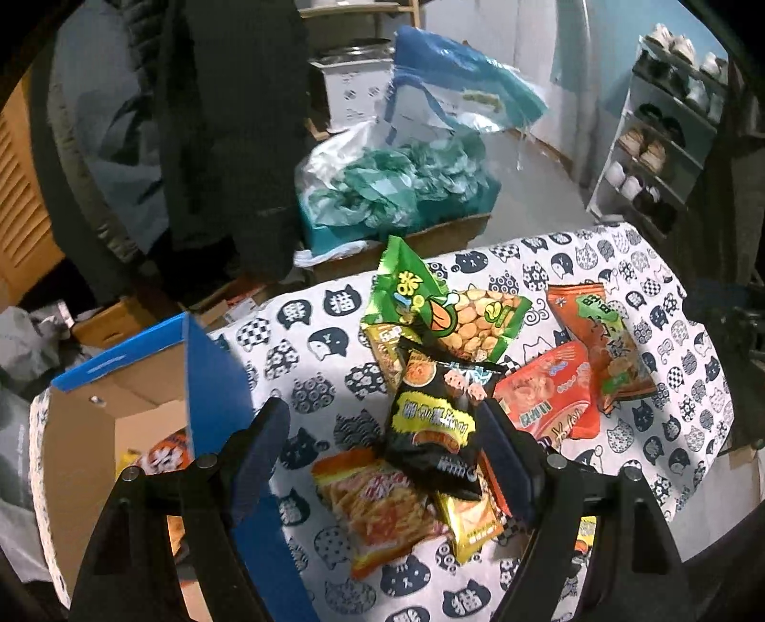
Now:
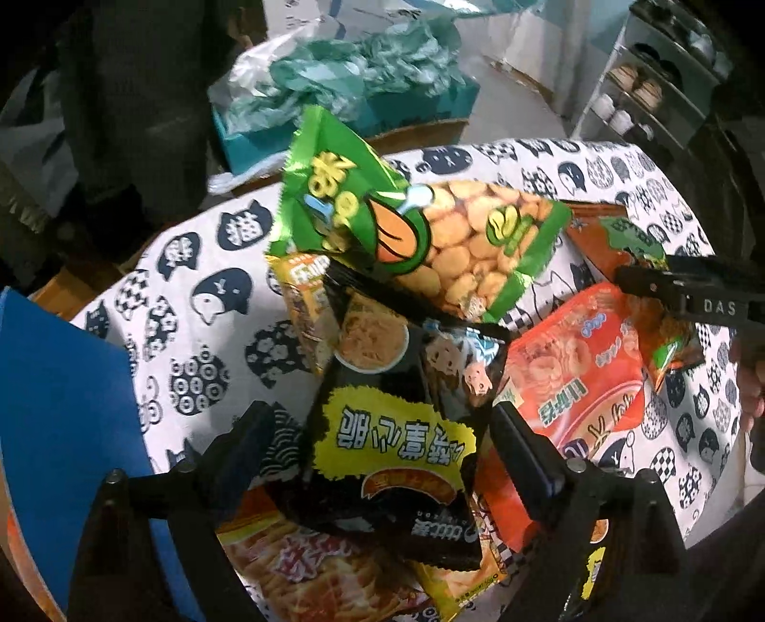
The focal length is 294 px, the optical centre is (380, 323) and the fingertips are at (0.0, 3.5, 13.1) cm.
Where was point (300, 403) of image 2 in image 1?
[379, 410]
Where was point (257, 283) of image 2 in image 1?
[352, 338]
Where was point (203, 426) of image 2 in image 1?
[316, 419]
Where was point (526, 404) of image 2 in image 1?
[512, 412]
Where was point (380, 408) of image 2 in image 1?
[422, 401]
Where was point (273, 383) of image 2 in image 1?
[362, 398]
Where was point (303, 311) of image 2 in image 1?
[387, 357]
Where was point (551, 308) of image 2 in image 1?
[533, 359]
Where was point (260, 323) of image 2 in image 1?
[354, 362]
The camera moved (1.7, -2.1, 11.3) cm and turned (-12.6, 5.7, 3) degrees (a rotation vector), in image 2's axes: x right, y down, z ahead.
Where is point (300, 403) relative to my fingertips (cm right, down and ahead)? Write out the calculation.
In image 1: (379, 410)
Lens distortion: small
With the camera's turn undone = (379, 410) rotated by (12.6, -5.7, -3) degrees = (353, 344)
Disparity in y = 344 − 403 = -59 px
Pixels from centre = 344 − 323 = 21 px
Depth = (focal length × move down − pixels from centre × move ahead) ÷ disparity = (294 × (-2.1) − 21 × 11.3) ÷ (-59) = (-617.4 − 237.3) ÷ (-59) = -854.7 ÷ (-59) = 14.5 cm
Right of the camera ≈ -4.1 cm
Down from the camera ≈ 4.2 cm
Offset = (right, down, depth) − fingertips = (-4.1, 4.2, 14.5) − (0.0, 3.5, 13.1) = (-4.1, 0.7, 1.4) cm
Between the fingers? maybe
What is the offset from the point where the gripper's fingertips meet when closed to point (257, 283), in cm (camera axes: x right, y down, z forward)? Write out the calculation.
In image 1: (352, 338)
Lens distortion: too large to triangulate
Depth by eye ≈ 16.2 cm
Right of the camera ≈ -7.2 cm
Down from the camera ≈ -2.4 cm
Offset = (right, down, depth) − fingertips = (-7.2, -2.4, 16.2) − (0.0, 3.5, 13.1) = (-7.2, -5.9, 3.1) cm
Between the fingers? no
